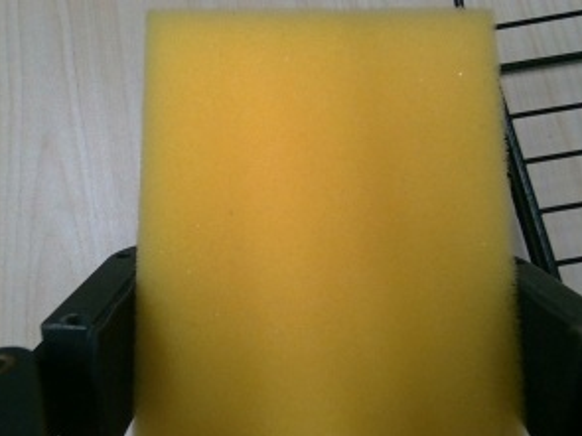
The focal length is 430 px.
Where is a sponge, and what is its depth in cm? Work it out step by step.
Pixel: (326, 245)
Edge pixels: (139, 241), (509, 241)
Apparent size = 509 - 139 = 370 px
True size ~ 6.1 cm
Depth = focal length * true size / apparent size = 430 * 6.1 / 370 = 7.1 cm
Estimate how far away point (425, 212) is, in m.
0.068
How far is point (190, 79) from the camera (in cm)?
7.1
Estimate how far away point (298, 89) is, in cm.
7.0
